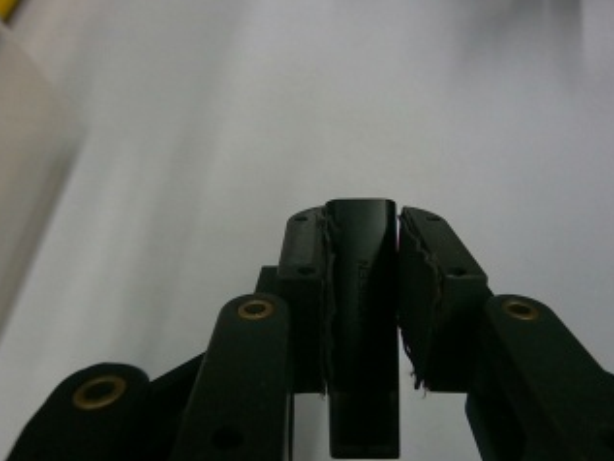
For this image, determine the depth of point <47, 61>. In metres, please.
Roughly 0.233 metres from the viewpoint.
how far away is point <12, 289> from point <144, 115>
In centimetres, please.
I get 9.9 centimetres.
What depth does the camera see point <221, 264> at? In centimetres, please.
Close to 18.1 centimetres.
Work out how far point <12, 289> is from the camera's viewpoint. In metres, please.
About 0.181 metres from the camera.
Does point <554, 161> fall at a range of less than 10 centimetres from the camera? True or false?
False.
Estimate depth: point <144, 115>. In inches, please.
Close to 8.5 inches.
